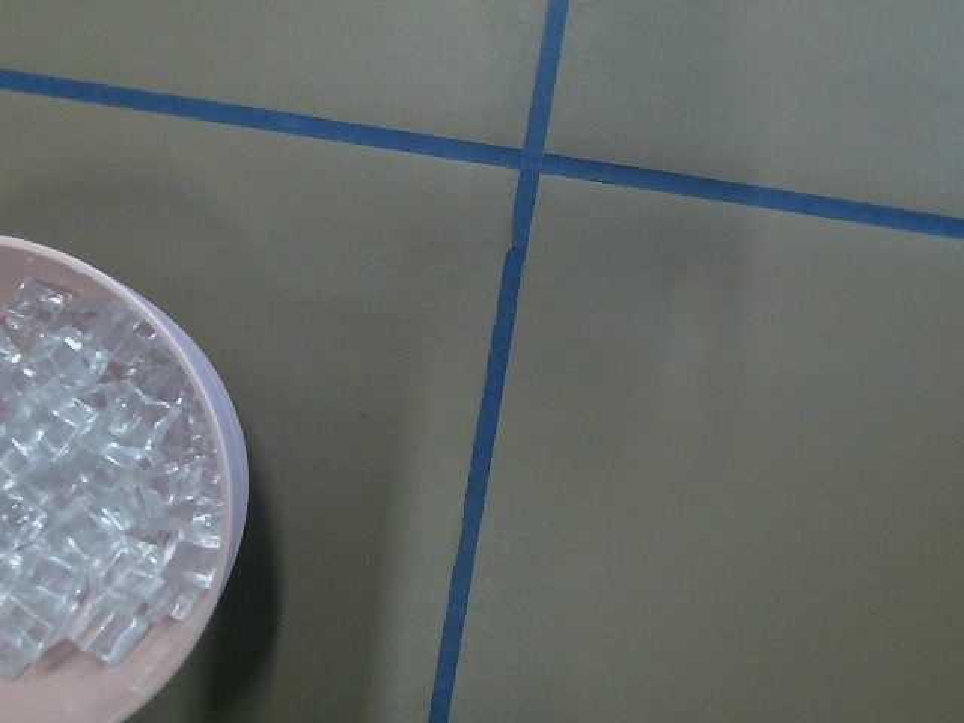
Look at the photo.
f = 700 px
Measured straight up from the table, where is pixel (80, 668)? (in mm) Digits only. 48
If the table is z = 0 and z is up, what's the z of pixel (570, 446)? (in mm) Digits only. 0
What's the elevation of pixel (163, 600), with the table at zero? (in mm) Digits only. 51
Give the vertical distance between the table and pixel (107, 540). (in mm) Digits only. 56
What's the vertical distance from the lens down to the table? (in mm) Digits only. 348
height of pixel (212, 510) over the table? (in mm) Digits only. 53
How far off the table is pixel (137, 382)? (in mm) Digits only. 51
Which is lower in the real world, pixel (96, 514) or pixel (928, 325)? pixel (928, 325)
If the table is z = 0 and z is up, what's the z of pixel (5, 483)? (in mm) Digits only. 59
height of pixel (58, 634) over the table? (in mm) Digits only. 56
